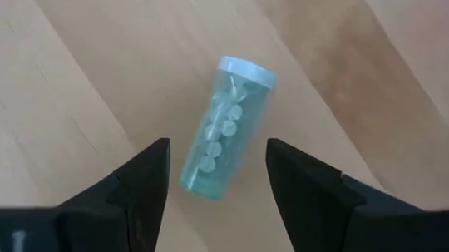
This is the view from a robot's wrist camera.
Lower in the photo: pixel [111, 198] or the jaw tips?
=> Pixel [111, 198] is lower in the photo.
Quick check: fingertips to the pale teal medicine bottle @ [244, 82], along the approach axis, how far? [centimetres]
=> Something like 1.6 cm.
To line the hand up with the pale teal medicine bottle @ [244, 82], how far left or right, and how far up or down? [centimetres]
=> Go 1.0 cm to the right and 2.3 cm up.
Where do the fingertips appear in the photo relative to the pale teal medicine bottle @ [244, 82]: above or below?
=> In the photo, the fingertips are below the pale teal medicine bottle @ [244, 82].
